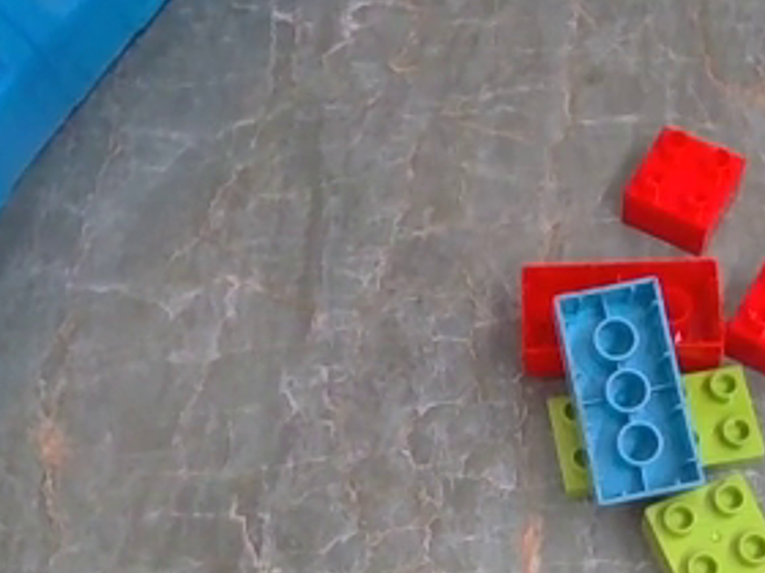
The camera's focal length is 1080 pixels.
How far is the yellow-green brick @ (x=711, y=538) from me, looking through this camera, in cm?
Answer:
31.5 cm
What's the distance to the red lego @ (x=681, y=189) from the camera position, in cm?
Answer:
36.6 cm
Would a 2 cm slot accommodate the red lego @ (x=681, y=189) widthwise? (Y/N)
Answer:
N
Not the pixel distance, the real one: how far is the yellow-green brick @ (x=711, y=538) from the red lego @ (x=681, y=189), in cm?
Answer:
12.3 cm
